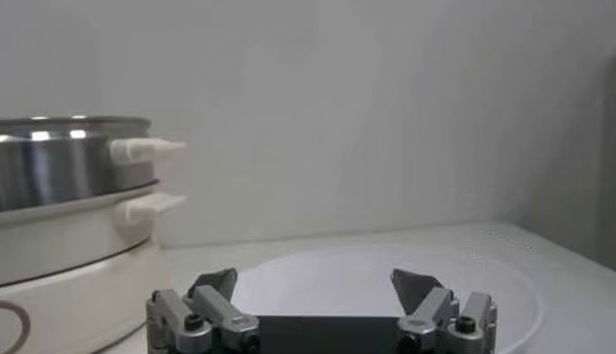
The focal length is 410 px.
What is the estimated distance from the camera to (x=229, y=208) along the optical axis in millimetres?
755

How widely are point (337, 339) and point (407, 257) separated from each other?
0.43 metres

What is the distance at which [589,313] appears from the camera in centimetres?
39.0

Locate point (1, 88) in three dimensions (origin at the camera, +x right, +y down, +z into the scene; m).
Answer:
(-0.563, -0.164, 0.732)

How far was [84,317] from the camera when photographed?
0.36 meters

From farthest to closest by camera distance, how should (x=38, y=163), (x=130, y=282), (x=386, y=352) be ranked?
(x=130, y=282) → (x=38, y=163) → (x=386, y=352)

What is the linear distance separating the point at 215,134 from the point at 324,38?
0.844 feet

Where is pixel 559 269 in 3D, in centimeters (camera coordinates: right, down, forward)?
(30.7, 11.3, 50.6)

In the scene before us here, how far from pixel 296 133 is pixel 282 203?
0.13m

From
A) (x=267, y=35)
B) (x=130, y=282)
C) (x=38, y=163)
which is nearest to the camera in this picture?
(x=38, y=163)

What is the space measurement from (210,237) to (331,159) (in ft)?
0.87

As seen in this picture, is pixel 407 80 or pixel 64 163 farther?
pixel 407 80

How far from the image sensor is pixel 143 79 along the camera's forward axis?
72.8 cm

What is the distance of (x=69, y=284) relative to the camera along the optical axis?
0.35 meters

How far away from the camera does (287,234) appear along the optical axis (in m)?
0.76

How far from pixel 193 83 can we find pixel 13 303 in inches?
19.16

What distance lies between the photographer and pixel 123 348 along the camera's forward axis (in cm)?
39.0

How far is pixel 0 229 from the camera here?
0.32 m

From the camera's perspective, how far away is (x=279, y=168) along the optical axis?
0.75 m

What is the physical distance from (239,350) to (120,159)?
0.29m

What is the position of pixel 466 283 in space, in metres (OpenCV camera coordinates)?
(0.174, 0.117, 0.455)

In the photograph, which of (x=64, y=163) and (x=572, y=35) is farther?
(x=572, y=35)

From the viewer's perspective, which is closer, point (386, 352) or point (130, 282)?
point (386, 352)
